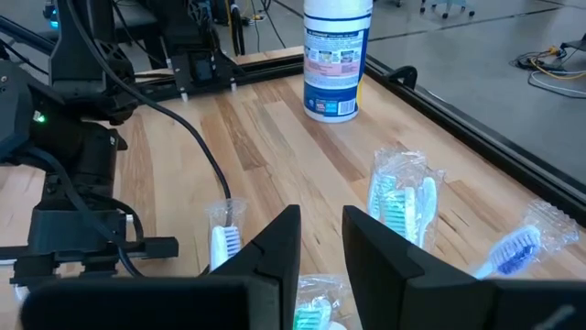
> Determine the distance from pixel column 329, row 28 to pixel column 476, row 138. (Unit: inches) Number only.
11.6
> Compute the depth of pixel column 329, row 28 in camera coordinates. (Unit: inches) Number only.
17.6
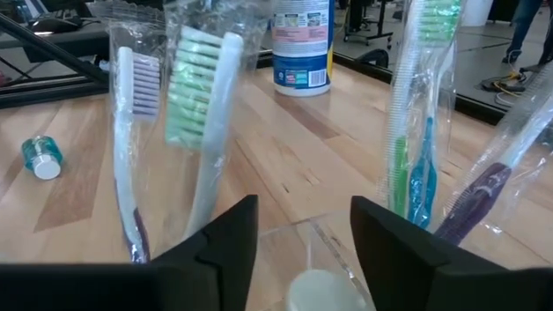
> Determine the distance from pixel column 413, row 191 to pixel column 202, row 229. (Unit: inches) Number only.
3.7
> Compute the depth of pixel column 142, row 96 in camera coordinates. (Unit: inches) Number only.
4.6
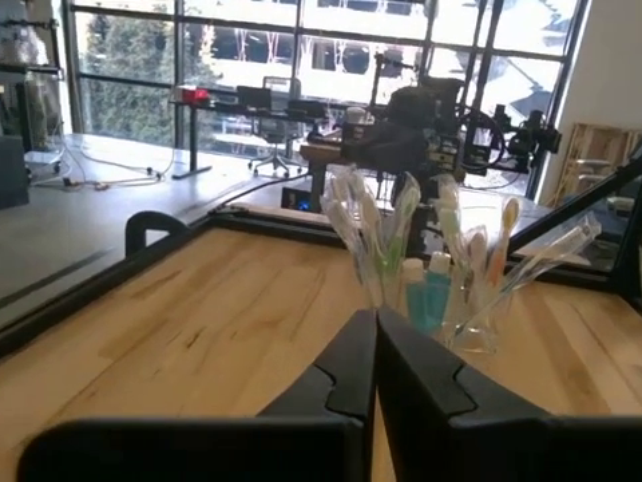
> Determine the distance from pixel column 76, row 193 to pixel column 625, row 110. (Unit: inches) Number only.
183.2
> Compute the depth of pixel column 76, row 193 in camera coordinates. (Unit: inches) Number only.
150.6
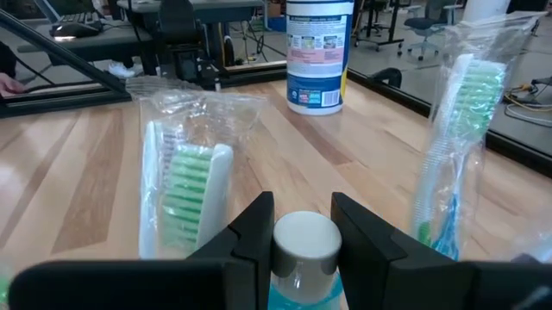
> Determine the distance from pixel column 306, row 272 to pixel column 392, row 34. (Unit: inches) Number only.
217.9
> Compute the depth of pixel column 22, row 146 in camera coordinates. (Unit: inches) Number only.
16.9
